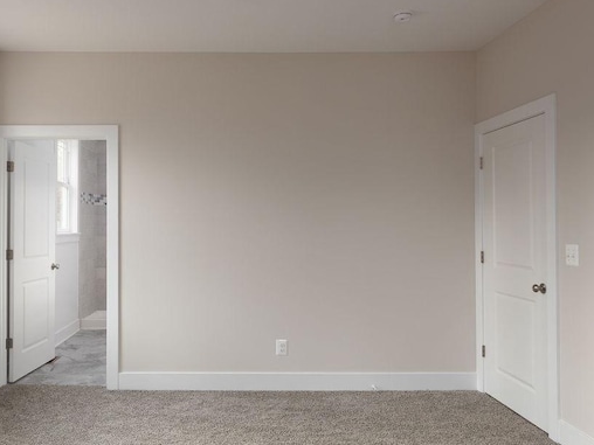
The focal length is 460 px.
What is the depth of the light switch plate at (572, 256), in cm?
268.2
